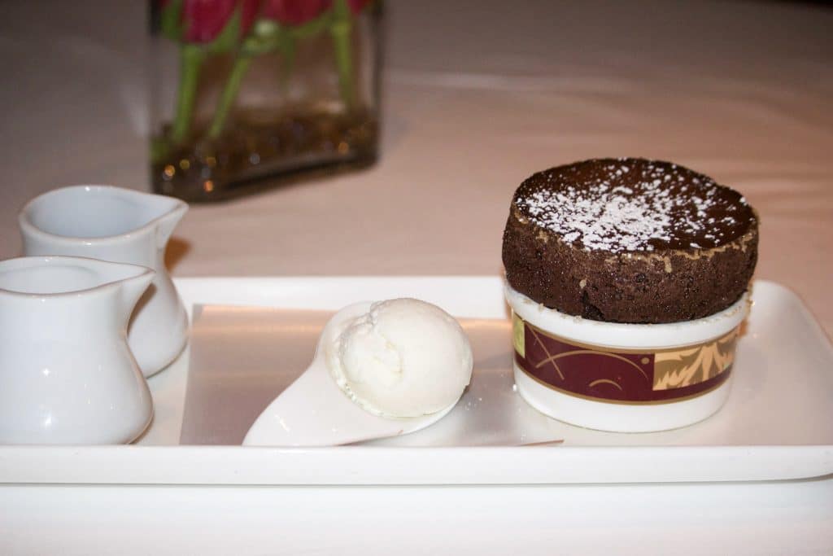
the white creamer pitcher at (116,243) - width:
6.5 cm
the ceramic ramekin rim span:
8.5 cm
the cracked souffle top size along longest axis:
9.5 cm
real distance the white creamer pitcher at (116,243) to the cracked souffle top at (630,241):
19.6 cm
